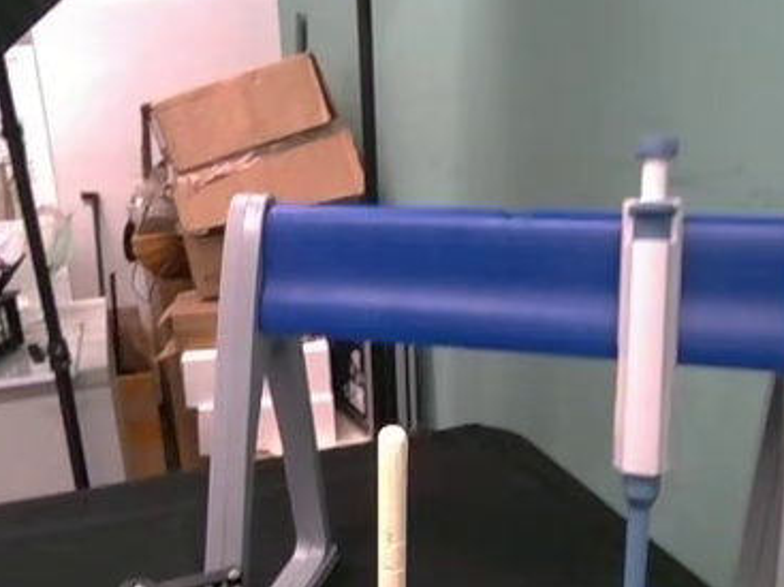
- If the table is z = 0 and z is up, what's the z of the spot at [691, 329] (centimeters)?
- Relative to the table, the height of the spot at [691, 329] is 22.3 centimeters.
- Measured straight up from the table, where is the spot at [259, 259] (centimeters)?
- The spot at [259, 259] is 24.8 centimeters above the table.
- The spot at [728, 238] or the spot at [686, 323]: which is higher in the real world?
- The one that's higher is the spot at [728, 238].
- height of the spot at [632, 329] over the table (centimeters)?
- Measured up from the table, the spot at [632, 329] is at 22.9 centimeters.
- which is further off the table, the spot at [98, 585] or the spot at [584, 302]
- Of the spot at [98, 585] and the spot at [584, 302], the spot at [584, 302] is higher.
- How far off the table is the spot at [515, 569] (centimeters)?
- Measured up from the table, the spot at [515, 569] is at 0.0 centimeters.
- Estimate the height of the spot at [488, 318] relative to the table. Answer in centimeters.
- The spot at [488, 318] is 22.2 centimeters above the table.
